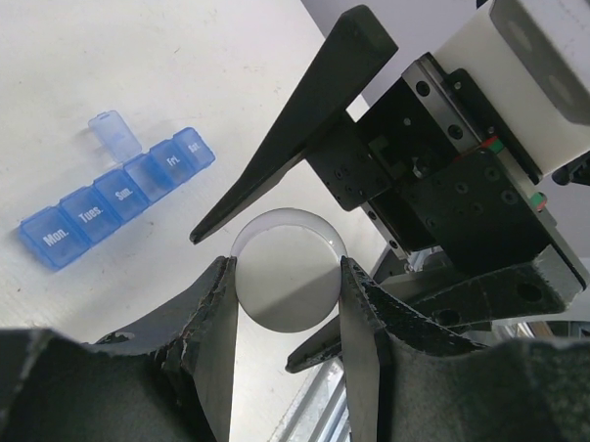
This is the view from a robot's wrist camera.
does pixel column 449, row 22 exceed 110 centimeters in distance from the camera No
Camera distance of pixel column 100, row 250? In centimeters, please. 29.2 centimeters
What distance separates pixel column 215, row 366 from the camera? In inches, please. 3.7 inches
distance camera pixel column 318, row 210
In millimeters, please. 471 millimeters
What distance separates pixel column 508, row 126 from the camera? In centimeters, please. 13.0 centimeters
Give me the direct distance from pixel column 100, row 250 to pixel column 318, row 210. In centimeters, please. 25.5 centimeters
